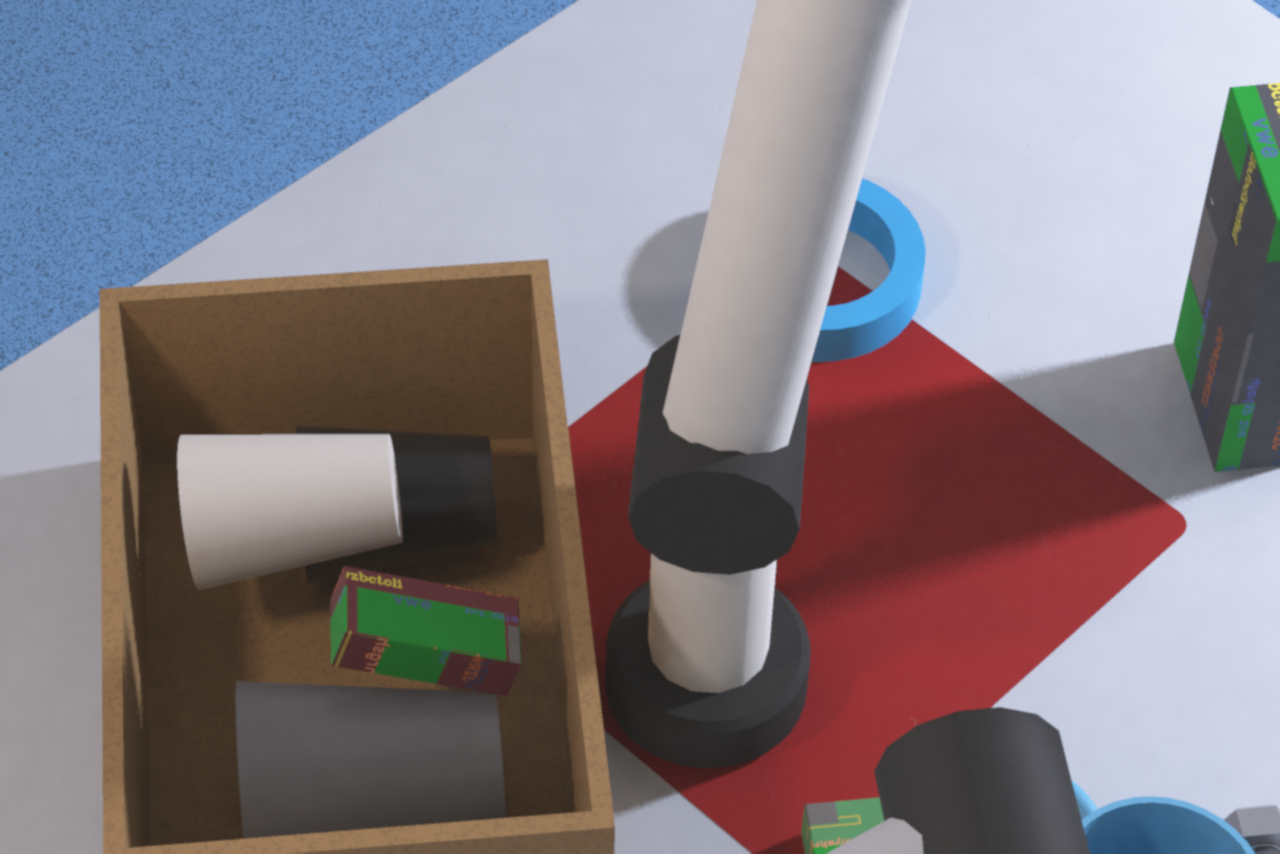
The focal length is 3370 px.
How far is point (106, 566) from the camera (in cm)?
139.9
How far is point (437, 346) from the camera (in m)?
1.537
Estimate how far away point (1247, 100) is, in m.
1.500
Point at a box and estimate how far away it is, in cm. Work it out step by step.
Position in the image: (425, 631)
Edge pixels: (331, 614), (520, 648)
Span in the image = √((520 - 331)² + (648 - 614)²) = 192 px
Real span ≈ 8.0 cm
Distance = focal length · real span / span in the image = 3370 · 8.0 / 192 = 140.4 cm
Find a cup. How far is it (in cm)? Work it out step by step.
Position in the image: (364, 757)
Edge pixels: (238, 760), (500, 742)
Span in the image = √((500 - 238)² + (760 - 742)²) = 263 px
Real span ≈ 10.8 cm
Distance = focal length · real span / span in the image = 3370 · 10.8 / 263 = 138.4 cm
